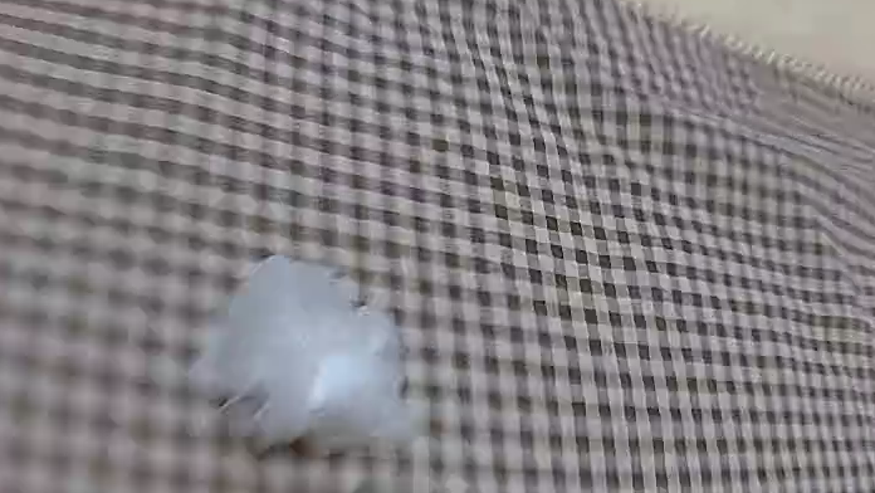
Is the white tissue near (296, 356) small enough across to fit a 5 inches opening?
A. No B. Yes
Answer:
B
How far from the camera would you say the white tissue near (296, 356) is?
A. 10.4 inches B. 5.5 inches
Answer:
A
